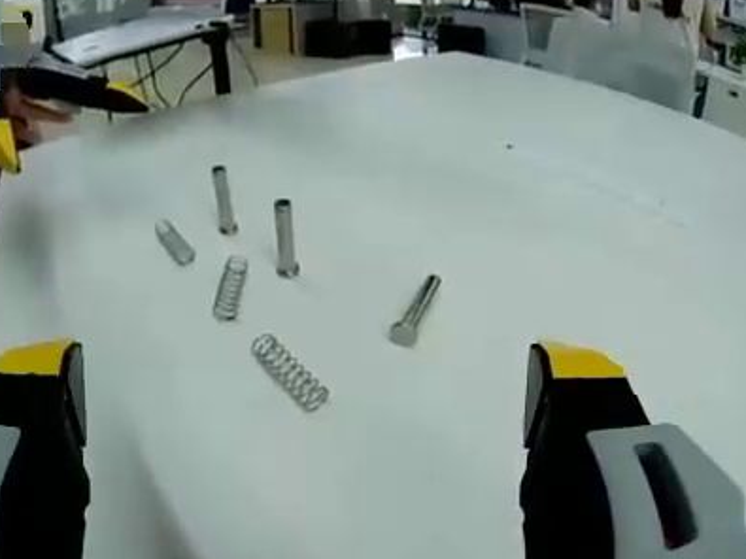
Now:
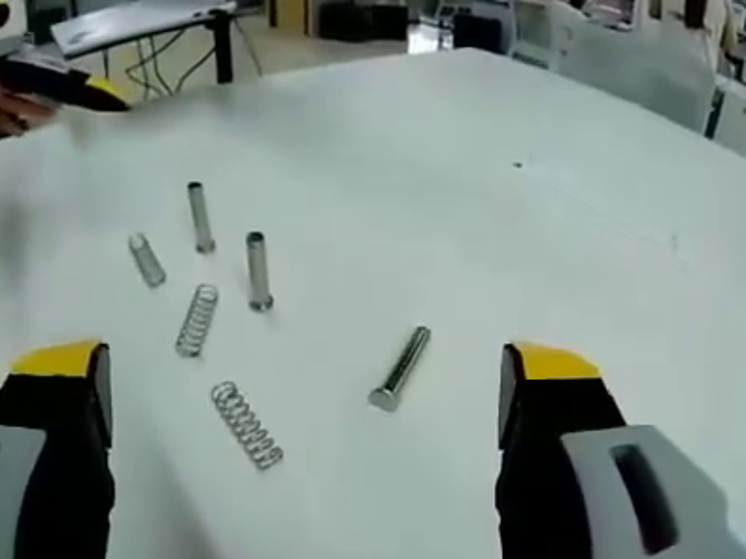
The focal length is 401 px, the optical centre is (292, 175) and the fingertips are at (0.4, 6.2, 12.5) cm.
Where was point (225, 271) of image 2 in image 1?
[250, 246]
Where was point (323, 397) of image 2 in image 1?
[353, 342]
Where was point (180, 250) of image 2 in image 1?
[205, 232]
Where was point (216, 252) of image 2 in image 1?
[238, 232]
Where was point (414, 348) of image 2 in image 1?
[427, 293]
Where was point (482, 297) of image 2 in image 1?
[485, 255]
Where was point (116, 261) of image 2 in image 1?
[144, 247]
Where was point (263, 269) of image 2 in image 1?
[290, 235]
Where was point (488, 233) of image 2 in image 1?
[487, 204]
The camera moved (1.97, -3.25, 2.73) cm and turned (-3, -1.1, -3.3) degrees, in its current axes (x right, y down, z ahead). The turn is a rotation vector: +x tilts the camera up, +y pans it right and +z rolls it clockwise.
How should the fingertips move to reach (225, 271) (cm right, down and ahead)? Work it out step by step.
In image 1: (250, 246)
Lens distortion: small
With the camera's turn undone = (250, 246) rotated by (3, 1.1, 3.3) degrees = (255, 222)
Disparity in y = 222 − 271 = -49 px
Pixels from centre = 222 − 175 = 47 px
Depth = (focal length × move down − pixels from centre × move ahead) ÷ disparity = (401 × (-3.25) − 47 × 2.73) ÷ (-49) = (-1303.25 − 128.31) ÷ (-49) = -1431.56 ÷ (-49) = 29.2 cm
Right of the camera ≈ -5.0 cm
Down from the camera ≈ 7.2 cm
From the fingertips = (right, down, depth) − fingertips = (-5.0, 7.2, 29.2) − (0.4, 6.2, 12.5) = (-5.4, 1.0, 16.7) cm
Would the fingertips close on that exact spot? no
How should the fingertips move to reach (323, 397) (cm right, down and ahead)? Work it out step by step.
In image 1: (353, 342)
Lens distortion: too large to triangulate
Depth ≈ 19.6 cm
Right of the camera ≈ 1.7 cm
Down from the camera ≈ 12.2 cm
From the fingertips = (right, down, depth) − fingertips = (1.7, 12.2, 19.6) − (0.4, 6.2, 12.5) = (1.3, 6.0, 7.1) cm
Would the fingertips close on that exact spot? no
